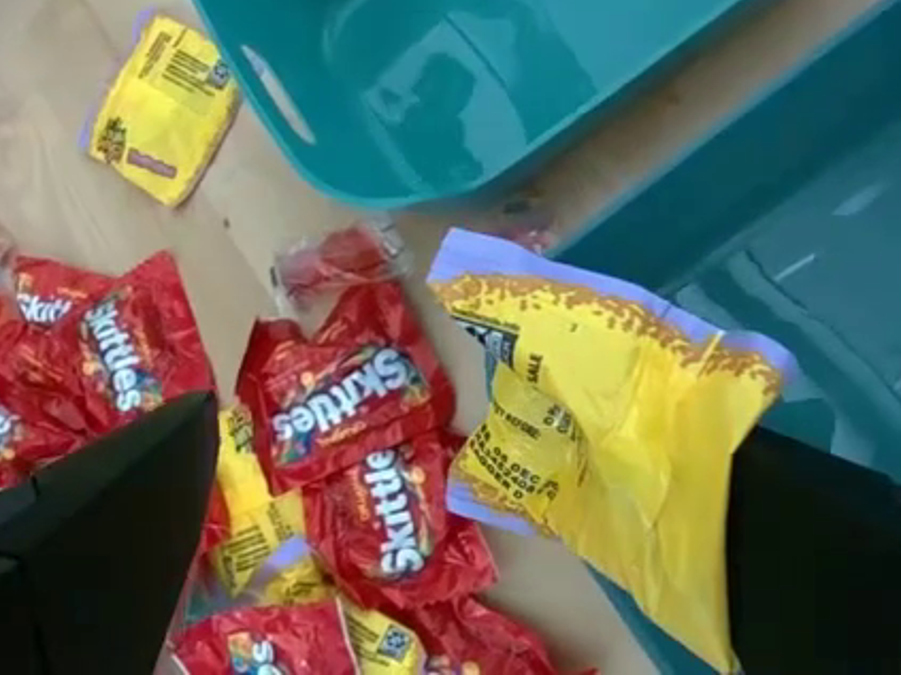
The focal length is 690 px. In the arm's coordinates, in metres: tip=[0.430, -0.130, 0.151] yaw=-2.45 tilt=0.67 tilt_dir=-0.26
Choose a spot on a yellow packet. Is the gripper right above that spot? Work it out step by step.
Yellow packet: pixel (605, 452)
Spot straight below the gripper: (475, 416)
Gap right in the image ≈ 0.025 m
Gap up in the image ≈ -0.005 m
Image right, in the arm's axes = (cos(yaw), sin(yaw)) = (cos(-2.45), sin(-2.45)) = (-0.770, -0.638)
Image up, in the arm's axes = (-sin(yaw), cos(yaw)) = (0.638, -0.770)
Move = gap right × image right + gap up × image up = 0.025 × (-0.770, -0.638) + (-0.005) × (0.638, -0.770) = (-0.022, -0.012) m
Target = tip + move = (0.430, -0.130) + (-0.022, -0.012) = (0.408, -0.142) m
Distance to move = √((-0.022)² + (-0.012)²) = 0.025 m
Lined up (within 0.02 m)? 0.025 ≥ 0.02, so no
